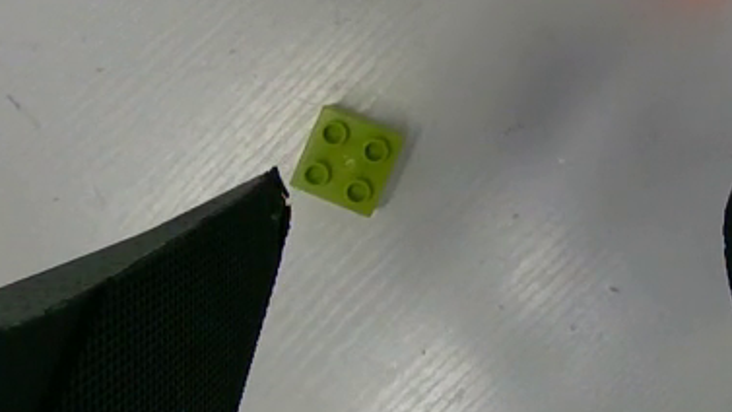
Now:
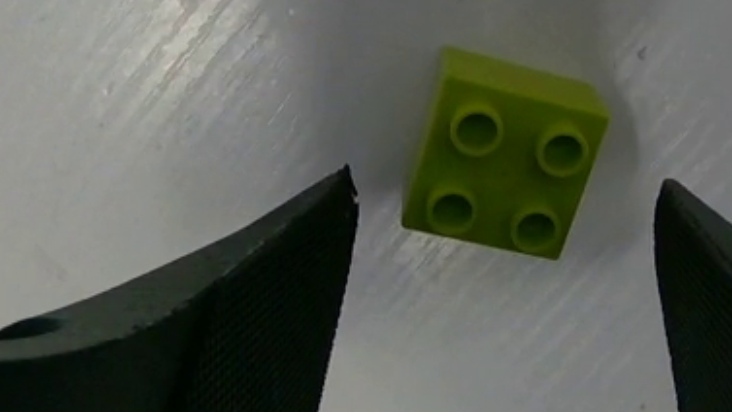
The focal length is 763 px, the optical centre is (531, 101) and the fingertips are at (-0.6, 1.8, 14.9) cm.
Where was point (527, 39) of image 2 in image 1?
[372, 105]
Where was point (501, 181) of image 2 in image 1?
[342, 162]
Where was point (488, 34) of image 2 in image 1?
[352, 99]
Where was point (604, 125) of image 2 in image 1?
[400, 144]
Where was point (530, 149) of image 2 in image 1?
[358, 147]
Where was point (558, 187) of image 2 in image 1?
[370, 170]
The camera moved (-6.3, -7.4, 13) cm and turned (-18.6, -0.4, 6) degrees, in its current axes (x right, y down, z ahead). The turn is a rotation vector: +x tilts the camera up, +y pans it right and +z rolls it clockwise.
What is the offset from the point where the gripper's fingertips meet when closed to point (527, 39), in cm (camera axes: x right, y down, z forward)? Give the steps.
Match in image 1: (372, 105)
Lens distortion: small
Corrected for the turn = (372, 105) rotated by (18.6, 0.4, -6) degrees = (358, -133)
Shift in y = -133 - 39 = -172 px
Pixels from centre = -133 - 101 = -234 px
Depth = (focal length · move down - pixels from centre · move ahead) / shift = (763 · (-7.4) - (-234) · 13) / (-172) = (-5646.2 - (-3042)) / (-172) = -2604.2 / (-172) = 15.1 cm
Right of the camera = (x - centre x) · depth / focal length = (527 - 531) · 15.1 / 763 = -0.1 cm
Down from the camera = (y - centre y) · depth / focal length = (39 - 101) · 15.1 / 763 = -1.2 cm
From the fingertips = (right, down, depth) - fingertips = (-0.1, -1.2, 15.1) - (-0.6, 1.8, 14.9) = (0.5, -3.0, 0.2) cm
Between the fingers? no
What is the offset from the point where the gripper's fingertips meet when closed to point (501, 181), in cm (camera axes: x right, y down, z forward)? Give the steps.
Match in image 1: (342, 162)
Lens distortion: small
Corrected for the turn = (342, 162) rotated by (18.6, 0.4, -6) degrees = (338, -69)
Shift in y = -69 - 181 = -250 px
Pixels from centre = -69 - 101 = -170 px
Depth = (focal length · move down - pixels from centre · move ahead) / shift = (763 · (-7.4) - (-170) · 13) / (-250) = (-5646.2 - (-2210)) / (-250) = -3436.2 / (-250) = 13.7 cm
Right of the camera = (x - centre x) · depth / focal length = (501 - 531) · 13.7 / 763 = -0.5 cm
Down from the camera = (y - centre y) · depth / focal length = (181 - 101) · 13.7 / 763 = 1.4 cm
From the fingertips = (right, down, depth) - fingertips = (-0.5, 1.4, 13.7) - (-0.6, 1.8, 14.9) = (0.1, -0.4, -1.2) cm
Between the fingers? maybe
